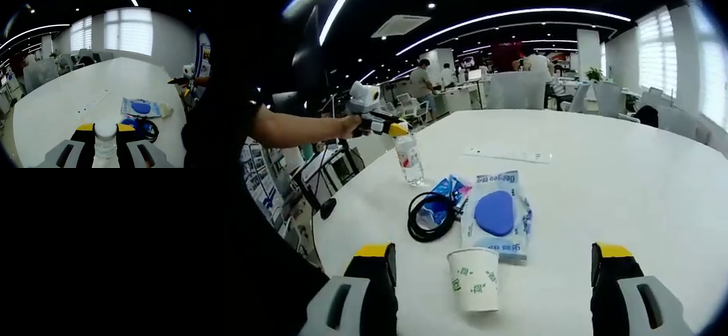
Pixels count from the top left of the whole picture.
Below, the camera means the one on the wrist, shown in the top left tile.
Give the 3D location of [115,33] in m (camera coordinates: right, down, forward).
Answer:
(0.221, -1.924, 2.063)

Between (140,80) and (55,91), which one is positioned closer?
(55,91)

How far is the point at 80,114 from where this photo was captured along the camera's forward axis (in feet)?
1.092

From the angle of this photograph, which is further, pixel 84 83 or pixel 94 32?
pixel 94 32

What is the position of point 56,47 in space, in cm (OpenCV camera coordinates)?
(-435.1, -344.5, 429.1)

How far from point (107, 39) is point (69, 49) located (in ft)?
9.555

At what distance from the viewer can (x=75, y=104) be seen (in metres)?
0.392

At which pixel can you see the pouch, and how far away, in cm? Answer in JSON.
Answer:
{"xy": [140, 107], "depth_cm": 35.2}

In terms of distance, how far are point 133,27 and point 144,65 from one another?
5.422 feet

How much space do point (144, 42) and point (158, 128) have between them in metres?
2.315

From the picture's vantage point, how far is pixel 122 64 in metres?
1.048

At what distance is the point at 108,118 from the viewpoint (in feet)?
1.046

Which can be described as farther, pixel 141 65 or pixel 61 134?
pixel 141 65

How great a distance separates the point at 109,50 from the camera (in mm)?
2484

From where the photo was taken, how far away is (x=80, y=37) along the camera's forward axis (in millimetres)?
2909

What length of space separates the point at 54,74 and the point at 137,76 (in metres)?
1.010

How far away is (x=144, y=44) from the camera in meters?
1.752

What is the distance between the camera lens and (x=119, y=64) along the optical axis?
1049mm
